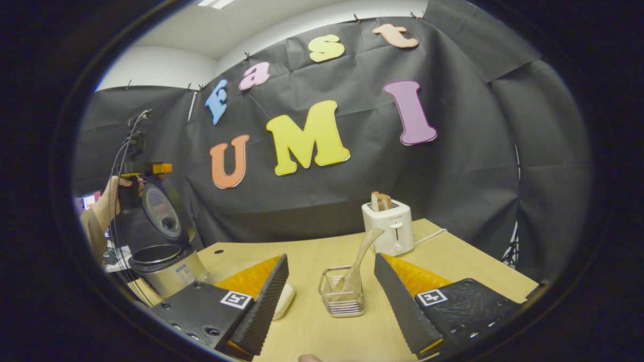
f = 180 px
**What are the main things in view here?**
Toaster, wire basket, cooker, gripper, table, colourful letters

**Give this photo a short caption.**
Robot gripper facing a kitchen-style tabletop

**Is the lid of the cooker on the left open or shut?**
Open

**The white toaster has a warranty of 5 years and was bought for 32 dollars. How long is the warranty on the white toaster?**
The white toaster's warranty is 5 years.

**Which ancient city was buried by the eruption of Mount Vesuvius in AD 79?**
Pompeii was buried by the eruption of Mount Vesuvius in AD 79.

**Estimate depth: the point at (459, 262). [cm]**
30.3

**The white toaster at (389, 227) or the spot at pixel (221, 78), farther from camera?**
spot at pixel (221, 78)

